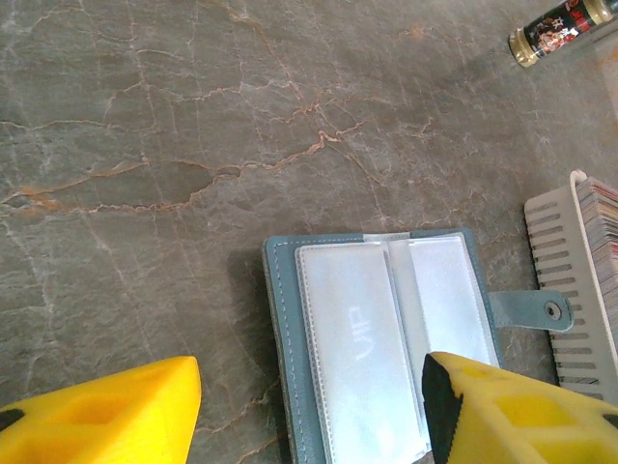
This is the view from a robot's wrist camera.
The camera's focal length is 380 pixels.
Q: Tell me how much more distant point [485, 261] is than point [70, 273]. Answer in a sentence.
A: Point [485, 261] is farther by 5.6 in.
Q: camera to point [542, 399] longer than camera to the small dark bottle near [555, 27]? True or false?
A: false
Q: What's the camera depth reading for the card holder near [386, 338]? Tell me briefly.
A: Maybe 6.5 in.
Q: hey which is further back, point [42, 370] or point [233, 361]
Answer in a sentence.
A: Point [233, 361] is the farther one.
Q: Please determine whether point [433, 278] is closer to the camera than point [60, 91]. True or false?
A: false
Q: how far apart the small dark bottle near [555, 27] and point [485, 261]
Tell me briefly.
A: About 10.7 in, straight-line.
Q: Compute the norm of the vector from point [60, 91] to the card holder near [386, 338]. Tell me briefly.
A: Looks like 6.0 in.
